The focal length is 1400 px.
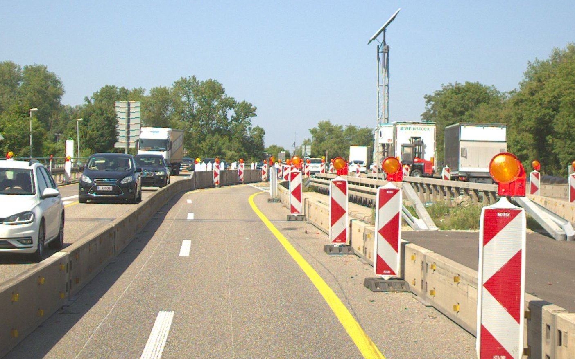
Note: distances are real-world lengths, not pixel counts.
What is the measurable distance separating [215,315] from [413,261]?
3784 millimetres

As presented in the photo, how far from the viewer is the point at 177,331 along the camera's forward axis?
1220 centimetres

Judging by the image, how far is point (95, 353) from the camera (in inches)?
423

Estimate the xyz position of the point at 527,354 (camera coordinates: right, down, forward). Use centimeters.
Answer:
(157, 114, 918)

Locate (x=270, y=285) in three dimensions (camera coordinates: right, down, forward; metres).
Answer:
(-0.20, 1.24, 16.52)

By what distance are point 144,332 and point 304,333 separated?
4.52 ft

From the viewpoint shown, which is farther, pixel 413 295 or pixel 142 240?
pixel 142 240

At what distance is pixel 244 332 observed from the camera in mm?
12075

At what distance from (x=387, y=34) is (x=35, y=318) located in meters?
38.9

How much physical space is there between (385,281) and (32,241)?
6364 mm

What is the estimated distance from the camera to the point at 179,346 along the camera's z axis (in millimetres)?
11159

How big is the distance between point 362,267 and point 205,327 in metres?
7.30

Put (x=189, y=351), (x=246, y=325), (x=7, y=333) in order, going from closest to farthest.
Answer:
(x=7, y=333), (x=189, y=351), (x=246, y=325)

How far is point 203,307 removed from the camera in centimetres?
1419

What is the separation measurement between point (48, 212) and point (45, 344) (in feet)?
31.0

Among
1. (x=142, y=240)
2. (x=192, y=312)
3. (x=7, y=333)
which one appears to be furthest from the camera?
(x=142, y=240)

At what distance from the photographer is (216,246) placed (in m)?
23.4

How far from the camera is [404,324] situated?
510 inches

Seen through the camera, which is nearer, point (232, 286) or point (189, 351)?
point (189, 351)

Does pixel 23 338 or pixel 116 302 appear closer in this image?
pixel 23 338

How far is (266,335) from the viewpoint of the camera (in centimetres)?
1196

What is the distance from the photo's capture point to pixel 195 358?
1063cm

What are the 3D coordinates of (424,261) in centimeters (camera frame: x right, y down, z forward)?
(156, 93, 1601)
